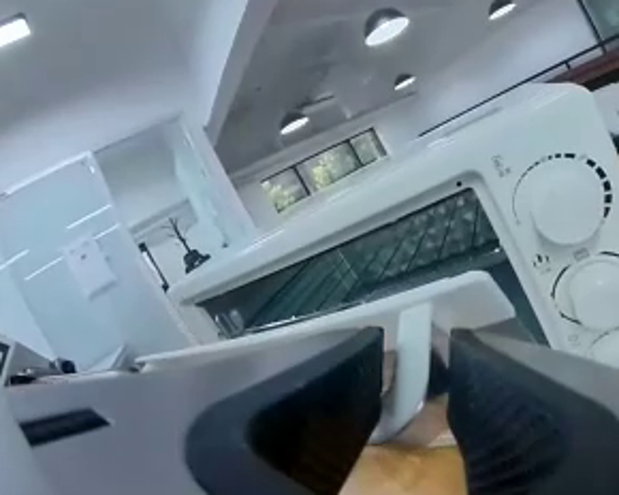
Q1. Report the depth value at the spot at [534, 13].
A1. 353.9 cm

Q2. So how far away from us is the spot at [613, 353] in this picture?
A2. 15.1 cm

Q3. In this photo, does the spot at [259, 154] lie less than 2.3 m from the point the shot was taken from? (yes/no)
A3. no

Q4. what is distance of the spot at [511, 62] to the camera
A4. 430.5 cm

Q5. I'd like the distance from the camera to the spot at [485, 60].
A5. 460.3 cm

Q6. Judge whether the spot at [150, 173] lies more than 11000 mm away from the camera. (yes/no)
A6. no

